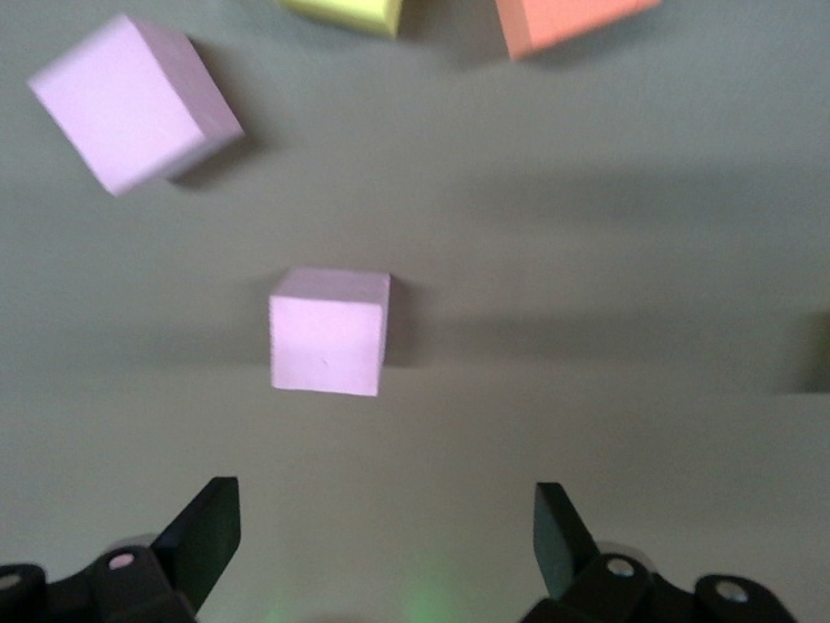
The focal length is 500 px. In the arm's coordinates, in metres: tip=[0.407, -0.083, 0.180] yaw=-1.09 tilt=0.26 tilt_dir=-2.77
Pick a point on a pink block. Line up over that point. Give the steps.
Pink block: at (330, 330)
Where the gripper would land: (411, 312)
Error right in the image ≈ -0.043 m
Error up in the image ≈ 0.011 m (measured parallel to the ground, though from here the point appears below the landing spot)
Image right, in the arm's axes = (cos(yaw), sin(yaw)) = (cos(-1.09), sin(-1.09)) = (0.462, -0.887)
Image up, in the arm's axes = (-sin(yaw), cos(yaw)) = (0.887, 0.462)
Move = error right × image right + error up × image up = -0.043 × (0.462, -0.887) + 0.011 × (0.887, 0.462) = (-0.010, 0.043) m
Target = tip + move = (0.407, -0.083) + (-0.010, 0.043) = (0.397, -0.040) m
Length of the move = √((-0.010)² + 0.043²) = 0.044 m
Lined up to begin with (within 0.02 m)? 0.044 ≥ 0.02, so no
